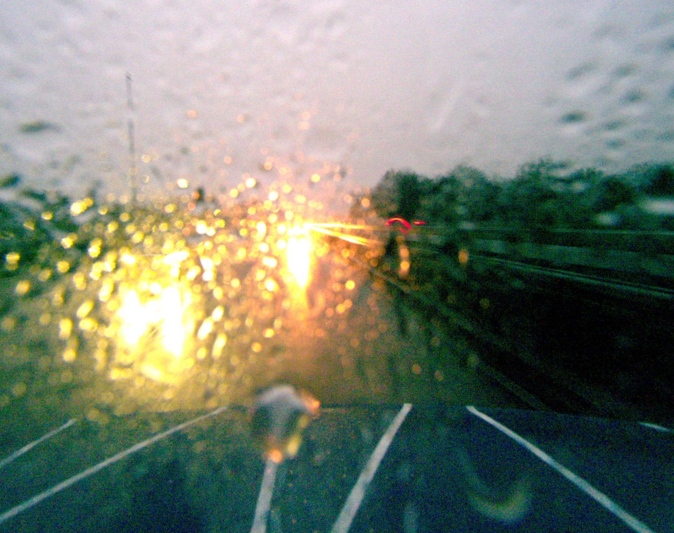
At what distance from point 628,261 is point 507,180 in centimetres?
7811

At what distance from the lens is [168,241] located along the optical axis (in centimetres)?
1228

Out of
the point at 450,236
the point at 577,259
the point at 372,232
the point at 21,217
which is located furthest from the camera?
the point at 21,217

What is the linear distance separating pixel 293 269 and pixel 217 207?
159ft

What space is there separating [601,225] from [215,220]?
46.0 meters

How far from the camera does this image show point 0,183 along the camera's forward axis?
29327mm

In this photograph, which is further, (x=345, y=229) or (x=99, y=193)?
(x=99, y=193)

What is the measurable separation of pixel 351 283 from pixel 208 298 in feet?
12.1

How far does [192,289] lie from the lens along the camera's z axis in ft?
29.8

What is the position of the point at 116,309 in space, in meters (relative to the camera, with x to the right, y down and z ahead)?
(-4.54, 0.89, 6.91)

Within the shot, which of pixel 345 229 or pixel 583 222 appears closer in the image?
pixel 345 229

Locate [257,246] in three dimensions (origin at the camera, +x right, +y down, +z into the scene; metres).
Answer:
(-5.71, -1.42, 24.53)

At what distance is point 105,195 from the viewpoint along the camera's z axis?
56.0 m

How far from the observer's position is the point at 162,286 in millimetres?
9850

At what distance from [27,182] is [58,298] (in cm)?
5060

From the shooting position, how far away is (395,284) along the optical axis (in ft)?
30.0

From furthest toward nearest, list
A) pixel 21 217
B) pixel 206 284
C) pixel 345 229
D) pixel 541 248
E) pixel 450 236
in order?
1. pixel 21 217
2. pixel 345 229
3. pixel 206 284
4. pixel 450 236
5. pixel 541 248

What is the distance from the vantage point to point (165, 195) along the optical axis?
141 feet

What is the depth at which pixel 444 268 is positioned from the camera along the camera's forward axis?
7.80 meters

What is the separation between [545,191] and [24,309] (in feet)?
244

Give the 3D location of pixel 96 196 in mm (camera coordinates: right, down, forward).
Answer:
(-40967, -11669, 54867)

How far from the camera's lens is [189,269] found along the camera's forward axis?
10884 mm

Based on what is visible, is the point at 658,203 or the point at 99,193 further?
the point at 99,193
